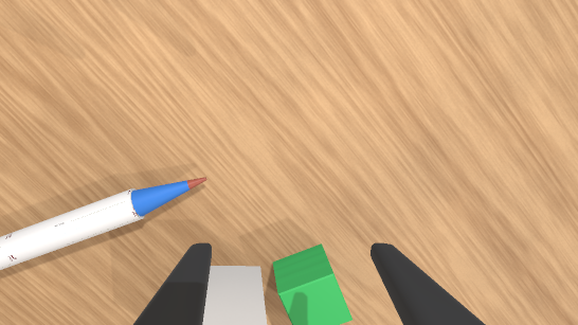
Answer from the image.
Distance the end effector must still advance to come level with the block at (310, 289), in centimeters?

The gripper's remaining advance to be level with the block at (310, 289) is 4.6 cm.

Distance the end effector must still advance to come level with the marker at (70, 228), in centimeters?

The gripper's remaining advance to be level with the marker at (70, 228) is 5.4 cm.

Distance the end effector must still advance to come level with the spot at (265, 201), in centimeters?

The gripper's remaining advance to be level with the spot at (265, 201) is 6.9 cm.

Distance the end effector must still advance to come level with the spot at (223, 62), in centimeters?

The gripper's remaining advance to be level with the spot at (223, 62) is 7.1 cm.

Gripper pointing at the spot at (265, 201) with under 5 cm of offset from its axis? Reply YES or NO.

YES

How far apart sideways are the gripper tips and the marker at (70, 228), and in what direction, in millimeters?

Compared with the fingertips, the marker at (70, 228) sits off to the side by 77 mm to the left.

